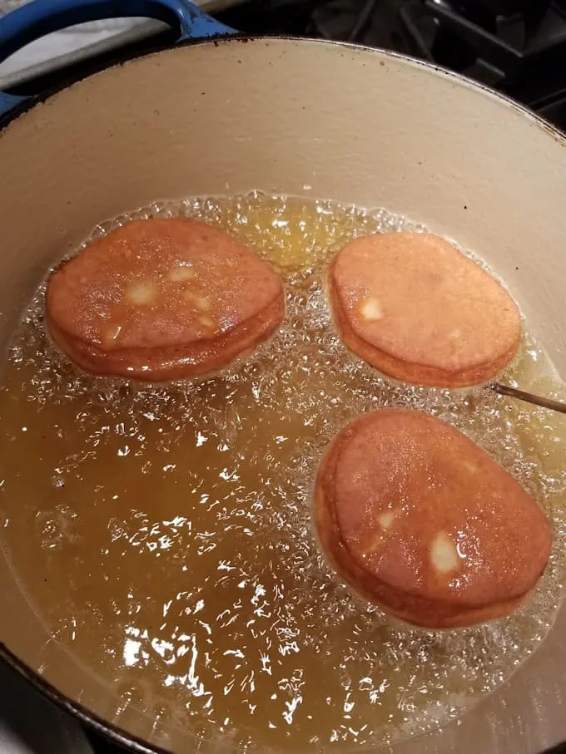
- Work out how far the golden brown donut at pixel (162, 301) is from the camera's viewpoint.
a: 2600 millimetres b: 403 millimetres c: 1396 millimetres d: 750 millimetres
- b
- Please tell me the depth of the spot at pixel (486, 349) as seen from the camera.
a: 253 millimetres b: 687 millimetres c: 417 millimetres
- c
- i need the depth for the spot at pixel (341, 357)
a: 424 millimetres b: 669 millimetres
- a
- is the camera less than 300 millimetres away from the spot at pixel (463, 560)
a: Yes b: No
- b
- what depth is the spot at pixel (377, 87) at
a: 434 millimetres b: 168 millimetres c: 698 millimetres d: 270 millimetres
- a
